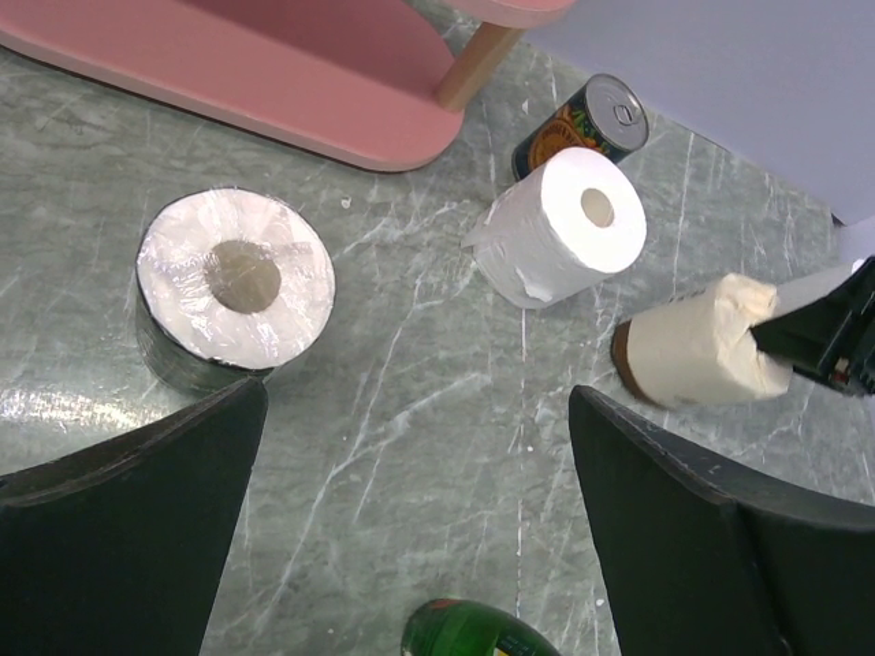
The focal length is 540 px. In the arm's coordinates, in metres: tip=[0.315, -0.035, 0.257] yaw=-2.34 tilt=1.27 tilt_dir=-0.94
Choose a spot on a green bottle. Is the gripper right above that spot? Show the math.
Green bottle: pixel (451, 627)
Spot straight below the gripper: (254, 466)
Offset right in the picture ≈ 0.119 m
Offset up in the picture ≈ -0.095 m
Picture right, in the arm's axes = (cos(yaw), sin(yaw)) = (cos(-2.34), sin(-2.34)) = (-0.696, -0.718)
Picture up, in the arm's axes = (-sin(yaw), cos(yaw)) = (0.718, -0.696)
Move = offset right · picture right + offset up · picture up = 0.119 · (-0.696, -0.718) + (-0.095) · (0.718, -0.696) = (-0.151, -0.019) m
New position = tip + move = (0.315, -0.035) + (-0.151, -0.019) = (0.164, -0.054) m
Distance to move = √((-0.151)² + (-0.019)²) = 0.152 m
Lined up (within 0.02 m)? 0.152 ≥ 0.02, so no
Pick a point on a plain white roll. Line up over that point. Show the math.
Plain white roll: pixel (566, 228)
Spot straight below the gripper: (254, 466)
Offset right in the picture ≈ 0.187 m
Offset up in the picture ≈ 0.177 m
Picture right, in the arm's axes = (cos(yaw), sin(yaw)) = (cos(-2.34), sin(-2.34)) = (-0.696, -0.718)
Picture up, in the arm's axes = (-sin(yaw), cos(yaw)) = (0.718, -0.696)
Move = offset right · picture right + offset up · picture up = 0.187 · (-0.696, -0.718) + 0.177 · (0.718, -0.696) = (-0.003, -0.257) m
New position = tip + move = (0.315, -0.035) + (-0.003, -0.257) = (0.312, -0.292) m
Distance to move = √((-0.003)² + (-0.257)²) = 0.257 m
Lined up already (within 0.02 m)? 0.257 ≥ 0.02, so no
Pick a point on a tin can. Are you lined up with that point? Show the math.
Tin can: pixel (603, 119)
Spot straight below the gripper: (254, 466)
Offset right in the picture ≈ 0.228 m
Offset up in the picture ≈ 0.289 m
Picture right, in the arm's axes = (cos(yaw), sin(yaw)) = (cos(-2.34), sin(-2.34)) = (-0.696, -0.718)
Picture up, in the arm's axes = (-sin(yaw), cos(yaw)) = (0.718, -0.696)
Move = offset right · picture right + offset up · picture up = 0.228 · (-0.696, -0.718) + 0.289 · (0.718, -0.696) = (0.049, -0.365) m
New position = tip + move = (0.315, -0.035) + (0.049, -0.365) = (0.364, -0.400) m
Distance to move = √(0.049² + (-0.365)²) = 0.368 m
Lined up (within 0.02 m)? 0.368 ≥ 0.02, so no
